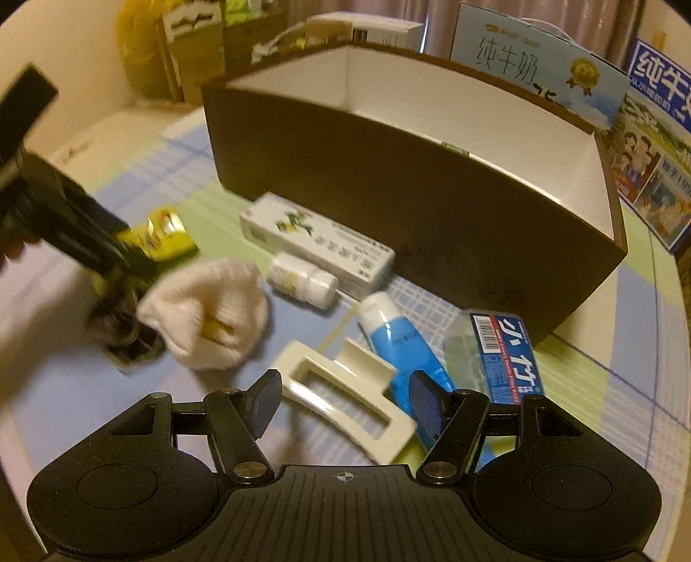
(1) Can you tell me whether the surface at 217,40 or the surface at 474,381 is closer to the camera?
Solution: surface at 474,381
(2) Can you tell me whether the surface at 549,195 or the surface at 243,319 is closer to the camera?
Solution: surface at 243,319
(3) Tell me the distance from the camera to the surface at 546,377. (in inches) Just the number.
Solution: 8
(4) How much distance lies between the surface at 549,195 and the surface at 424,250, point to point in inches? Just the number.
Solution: 10
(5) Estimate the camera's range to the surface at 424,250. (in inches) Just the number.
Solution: 9
